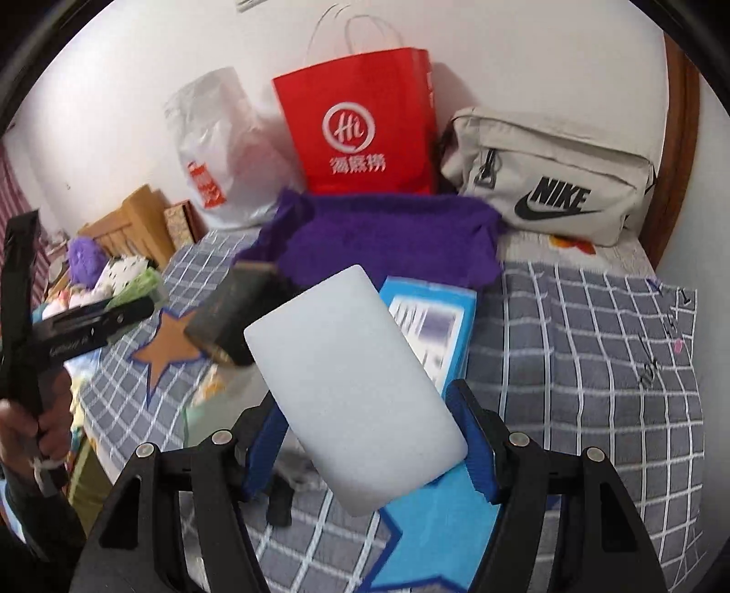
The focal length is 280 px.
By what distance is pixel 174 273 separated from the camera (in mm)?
467

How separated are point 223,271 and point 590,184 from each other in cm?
60.0

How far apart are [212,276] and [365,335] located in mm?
443

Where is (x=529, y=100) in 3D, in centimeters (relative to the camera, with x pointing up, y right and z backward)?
(35.9, 26.9, -32.2)

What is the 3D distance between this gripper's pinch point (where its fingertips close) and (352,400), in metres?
0.039

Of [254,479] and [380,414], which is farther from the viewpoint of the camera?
[380,414]

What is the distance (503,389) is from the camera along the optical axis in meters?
0.233

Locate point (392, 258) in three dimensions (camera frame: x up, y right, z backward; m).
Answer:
(0.069, 0.028, -0.372)

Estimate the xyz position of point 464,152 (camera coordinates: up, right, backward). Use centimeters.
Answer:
(23.6, 13.9, -35.5)

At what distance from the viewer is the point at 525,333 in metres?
0.260

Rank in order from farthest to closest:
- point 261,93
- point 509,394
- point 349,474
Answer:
1. point 261,93
2. point 509,394
3. point 349,474

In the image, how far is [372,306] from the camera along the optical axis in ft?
0.334

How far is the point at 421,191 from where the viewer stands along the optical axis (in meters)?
0.417

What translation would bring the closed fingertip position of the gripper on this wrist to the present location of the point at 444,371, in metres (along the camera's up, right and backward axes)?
(-0.008, 0.052, -0.069)

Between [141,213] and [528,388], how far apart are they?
1.134 m

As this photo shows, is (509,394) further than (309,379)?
Yes

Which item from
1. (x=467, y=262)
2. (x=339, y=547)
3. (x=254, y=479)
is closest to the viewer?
(x=254, y=479)

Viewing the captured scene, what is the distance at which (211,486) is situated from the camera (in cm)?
5.1

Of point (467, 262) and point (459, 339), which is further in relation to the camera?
point (467, 262)

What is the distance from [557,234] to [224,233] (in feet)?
2.043

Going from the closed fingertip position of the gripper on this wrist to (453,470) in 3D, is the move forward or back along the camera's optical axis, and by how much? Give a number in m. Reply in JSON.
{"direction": "forward", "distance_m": 0.065}

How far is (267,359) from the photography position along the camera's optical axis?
97mm

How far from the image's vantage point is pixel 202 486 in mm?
50

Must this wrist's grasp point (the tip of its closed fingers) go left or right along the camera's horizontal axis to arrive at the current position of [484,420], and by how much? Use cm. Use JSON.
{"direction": "right", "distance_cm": 3.6}

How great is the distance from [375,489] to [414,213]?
40.9 cm

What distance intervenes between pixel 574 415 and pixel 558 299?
5.84 inches

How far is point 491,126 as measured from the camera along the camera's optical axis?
0.305 meters
